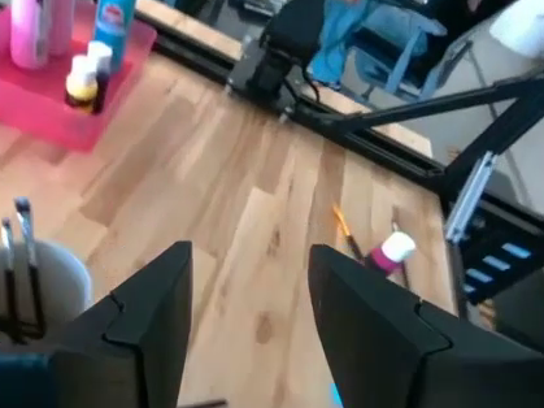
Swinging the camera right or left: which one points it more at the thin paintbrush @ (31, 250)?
left

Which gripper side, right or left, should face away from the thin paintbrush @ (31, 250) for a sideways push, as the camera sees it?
right

